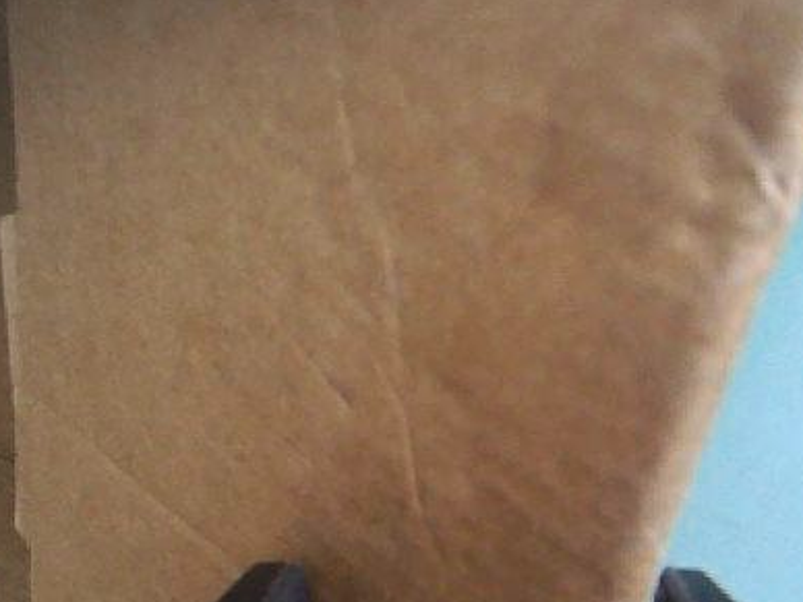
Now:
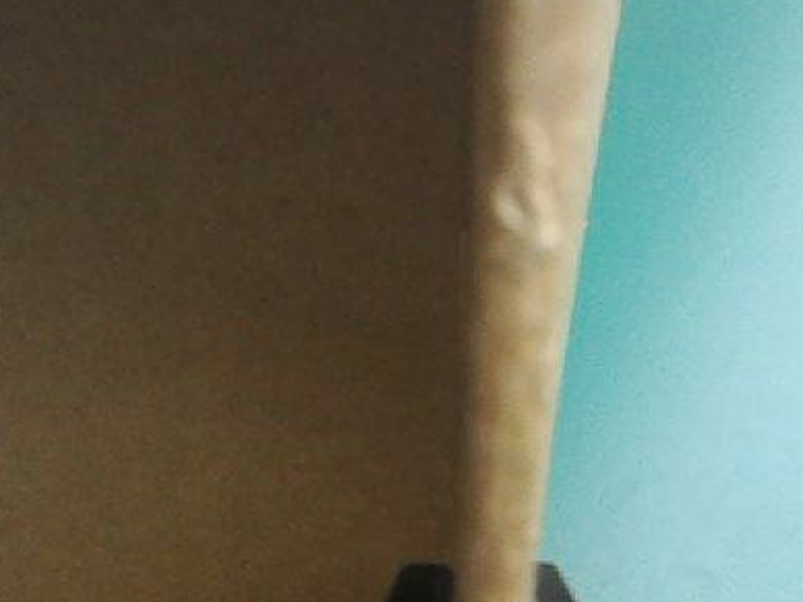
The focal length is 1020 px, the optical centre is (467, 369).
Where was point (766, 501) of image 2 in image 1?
[802, 471]
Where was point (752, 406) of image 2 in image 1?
[797, 383]
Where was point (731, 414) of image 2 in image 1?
[777, 389]
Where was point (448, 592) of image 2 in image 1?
on the gripper
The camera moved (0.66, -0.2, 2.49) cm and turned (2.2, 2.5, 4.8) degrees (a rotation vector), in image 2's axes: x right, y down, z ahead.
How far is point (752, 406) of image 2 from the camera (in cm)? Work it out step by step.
In image 1: (797, 383)
Lens distortion: small
Without the rotation = (797, 383) rotated by (-2.2, -2.5, -4.8) degrees = (750, 396)
Shift in y = 396 - 406 = -10 px
Pixels from centre = 396 - 369 = 27 px
Depth = (focal length * move down - pixels from centre * move ahead) / shift = (1020 * (-0.2) - 27 * 2.49) / (-10) = (-204 - 67.23) / (-10) = -271.23 / (-10) = 27.1 cm
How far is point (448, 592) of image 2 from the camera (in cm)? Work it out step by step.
In image 1: it moves with the camera, so can't triangulate
Depth: about 10.7 cm
